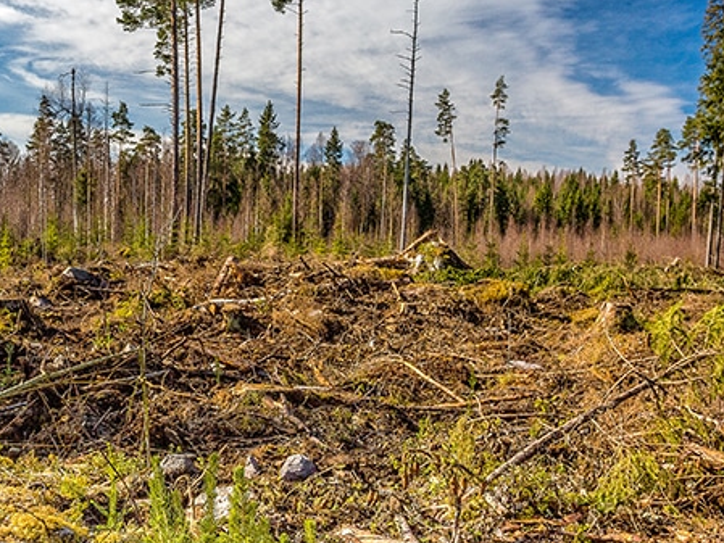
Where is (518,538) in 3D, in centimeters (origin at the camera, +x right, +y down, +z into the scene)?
(78, 137, 418)

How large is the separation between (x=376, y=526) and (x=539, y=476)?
1.00m

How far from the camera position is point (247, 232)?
22571 millimetres

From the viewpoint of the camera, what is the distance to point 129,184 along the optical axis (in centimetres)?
4702

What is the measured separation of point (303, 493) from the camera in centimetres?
476

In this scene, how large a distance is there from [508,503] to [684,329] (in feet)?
5.21

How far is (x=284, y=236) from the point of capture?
2224 centimetres

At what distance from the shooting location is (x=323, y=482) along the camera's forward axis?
4916 mm

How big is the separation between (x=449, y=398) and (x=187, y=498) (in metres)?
2.54

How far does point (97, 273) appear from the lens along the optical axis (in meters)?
11.7

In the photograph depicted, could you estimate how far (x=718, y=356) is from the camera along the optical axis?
461 cm

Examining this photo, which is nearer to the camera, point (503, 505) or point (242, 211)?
point (503, 505)

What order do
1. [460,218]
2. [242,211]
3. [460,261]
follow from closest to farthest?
[460,261]
[242,211]
[460,218]

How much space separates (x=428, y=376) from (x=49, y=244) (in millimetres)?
13297

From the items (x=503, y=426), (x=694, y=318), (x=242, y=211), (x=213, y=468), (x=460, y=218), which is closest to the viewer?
(x=213, y=468)

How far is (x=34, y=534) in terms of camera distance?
3873 mm

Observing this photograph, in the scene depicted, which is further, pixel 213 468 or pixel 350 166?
pixel 350 166

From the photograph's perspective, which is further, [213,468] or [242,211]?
[242,211]

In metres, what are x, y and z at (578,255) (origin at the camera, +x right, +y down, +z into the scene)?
(8.33, -0.56, 33.62)

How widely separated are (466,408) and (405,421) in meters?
0.46

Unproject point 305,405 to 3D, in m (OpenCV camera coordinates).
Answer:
(-0.47, 1.07, 6.35)

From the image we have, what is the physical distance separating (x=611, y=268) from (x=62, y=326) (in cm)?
1315

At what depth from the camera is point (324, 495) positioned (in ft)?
15.5
